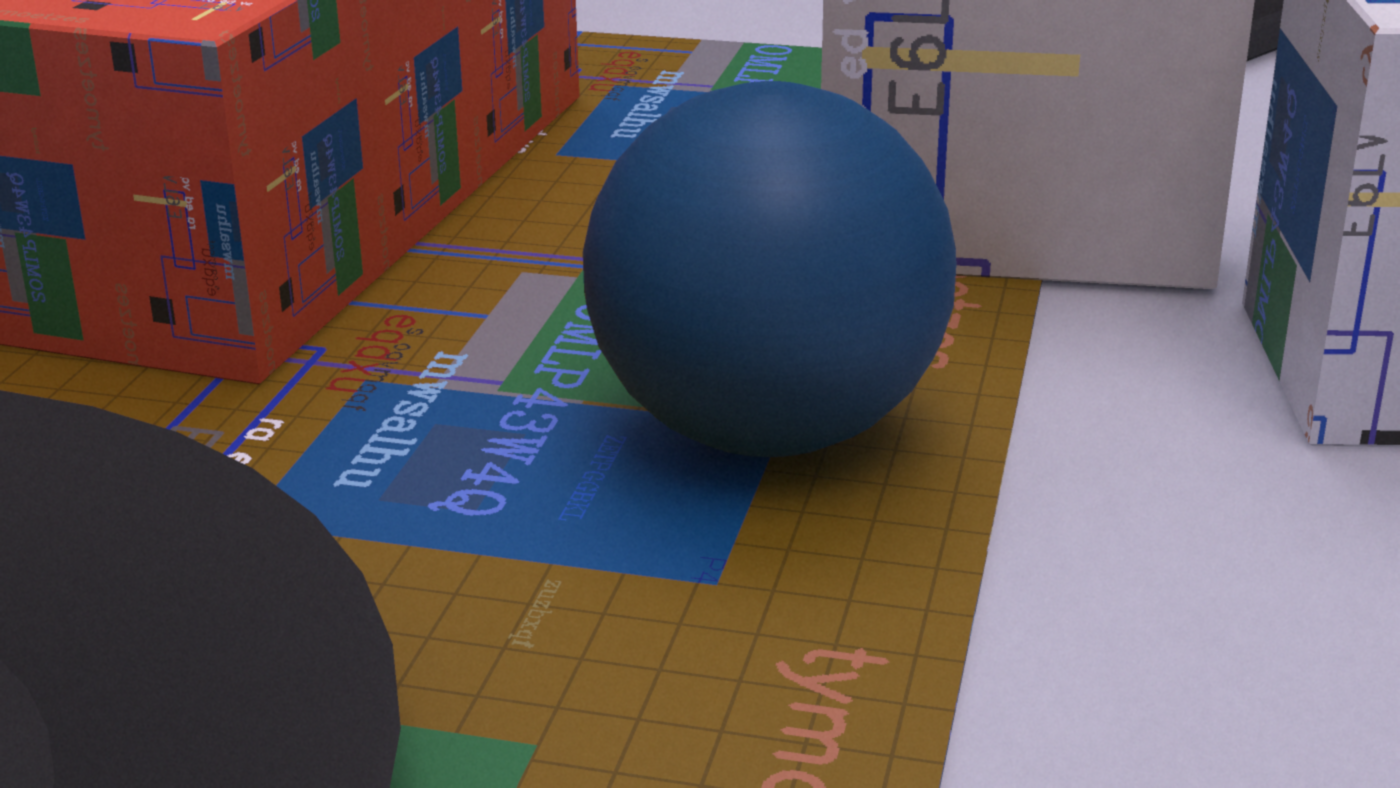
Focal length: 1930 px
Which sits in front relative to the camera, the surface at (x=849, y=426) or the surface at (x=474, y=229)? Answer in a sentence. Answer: Of the surface at (x=474, y=229) and the surface at (x=849, y=426), the one nearer the lens is the surface at (x=849, y=426).
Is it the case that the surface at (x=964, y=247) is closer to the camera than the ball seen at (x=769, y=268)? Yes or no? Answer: no
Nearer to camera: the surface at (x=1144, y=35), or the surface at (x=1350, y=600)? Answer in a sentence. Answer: In the comparison between the surface at (x=1144, y=35) and the surface at (x=1350, y=600), the closer to the camera is the surface at (x=1350, y=600).
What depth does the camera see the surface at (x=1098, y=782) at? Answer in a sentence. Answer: The depth of the surface at (x=1098, y=782) is 275 mm.
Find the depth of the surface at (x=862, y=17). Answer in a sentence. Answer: In camera coordinates, the surface at (x=862, y=17) has a depth of 399 mm.
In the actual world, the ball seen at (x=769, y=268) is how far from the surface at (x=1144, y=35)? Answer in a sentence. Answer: distance from the ball seen at (x=769, y=268) to the surface at (x=1144, y=35) is roughly 123 mm
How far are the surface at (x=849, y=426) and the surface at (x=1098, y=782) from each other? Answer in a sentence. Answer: A string stretched from the surface at (x=849, y=426) to the surface at (x=1098, y=782) would measure 83 mm.
